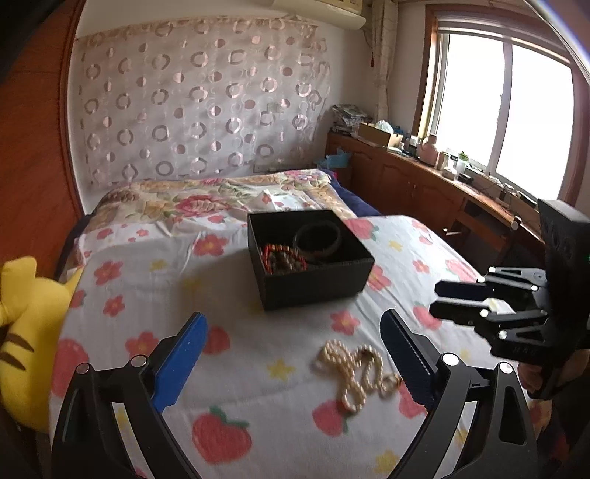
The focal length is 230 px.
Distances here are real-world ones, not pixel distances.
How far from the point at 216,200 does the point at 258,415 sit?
3.409ft

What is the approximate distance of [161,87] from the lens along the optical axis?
3.968ft

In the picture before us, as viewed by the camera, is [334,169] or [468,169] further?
[334,169]

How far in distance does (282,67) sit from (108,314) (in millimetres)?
2115

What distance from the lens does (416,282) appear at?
31.0 centimetres

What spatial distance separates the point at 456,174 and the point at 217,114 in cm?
192.1

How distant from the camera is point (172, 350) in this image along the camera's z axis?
0.07 metres

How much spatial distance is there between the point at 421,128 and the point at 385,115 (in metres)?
0.38

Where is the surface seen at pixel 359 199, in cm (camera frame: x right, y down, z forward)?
(36.0, -28.2, 120.7)

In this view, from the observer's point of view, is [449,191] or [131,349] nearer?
[131,349]

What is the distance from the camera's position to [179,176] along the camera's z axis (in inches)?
68.71

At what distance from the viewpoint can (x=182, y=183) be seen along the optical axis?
1.17m

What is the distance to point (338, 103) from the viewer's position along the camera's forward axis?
75.19 inches

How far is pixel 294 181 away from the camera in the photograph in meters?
1.30

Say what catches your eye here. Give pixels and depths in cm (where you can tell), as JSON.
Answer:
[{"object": "pale curtain", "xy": [198, 96], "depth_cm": 140.5}, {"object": "yellow plush toy", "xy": [25, 332]}, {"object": "white bed sheet", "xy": [235, 354], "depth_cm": 19.7}, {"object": "dark bangle", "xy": [317, 240]}, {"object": "black box", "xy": [317, 284], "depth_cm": 23.8}, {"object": "cream pearl necklace", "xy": [354, 372]}]

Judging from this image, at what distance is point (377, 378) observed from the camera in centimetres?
18.6

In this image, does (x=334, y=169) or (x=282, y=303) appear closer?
(x=282, y=303)

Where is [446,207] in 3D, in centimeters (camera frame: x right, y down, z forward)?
(94.0, -26.9, 116.2)
